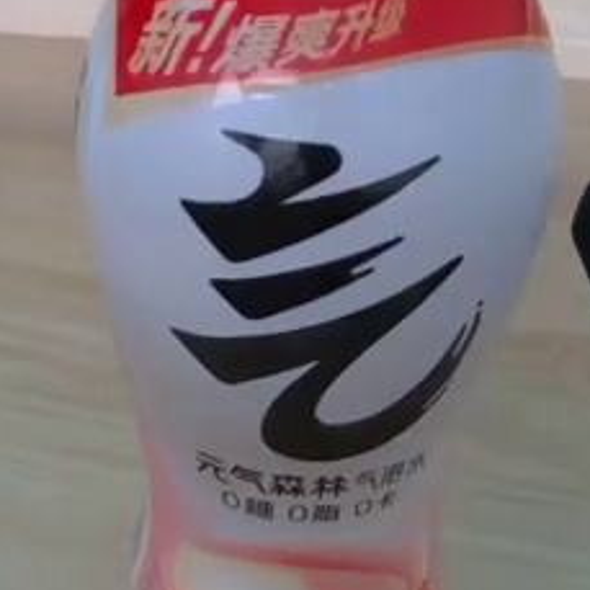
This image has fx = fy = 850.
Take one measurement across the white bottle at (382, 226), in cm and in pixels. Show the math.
Real span ≈ 5.4 cm
Edges: (94, 226), (542, 226)
Span in pixels = 542 - 94 = 448 px
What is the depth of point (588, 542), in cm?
22.7
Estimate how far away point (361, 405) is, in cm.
10.7
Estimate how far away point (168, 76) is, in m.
0.090
